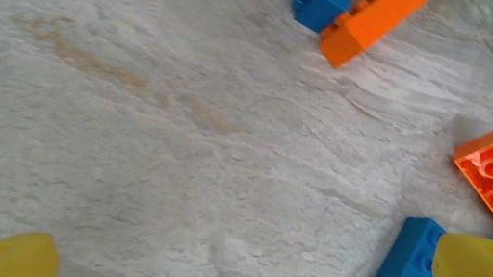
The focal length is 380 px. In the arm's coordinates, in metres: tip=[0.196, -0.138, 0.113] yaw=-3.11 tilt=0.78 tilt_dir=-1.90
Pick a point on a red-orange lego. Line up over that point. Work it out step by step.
Red-orange lego: at (357, 28)
Spot straight below the gripper: (178, 236)
Gap right in the image: about 0.089 m
Gap up in the image: about 0.109 m
Image right, in the arm's axes = (cos(yaw), sin(yaw)) = (cos(-3.11), sin(-3.11)) = (-1.000, -0.032)
Image up, in the arm's axes = (-sin(yaw), cos(yaw)) = (0.032, -1.000)
Move = gap right * image right + gap up * image up = 0.089 * (-1.000, -0.032) + 0.109 * (0.032, -1.000) = (-0.086, -0.112) m
New position = tip + move = (0.196, -0.138) + (-0.086, -0.112) = (0.110, -0.250) m
Length of the move = sqrt((-0.086)^2 + (-0.112)^2) = 0.141 m
Lined up before moving (within 0.02 m)? 0.141 >= 0.02, so no
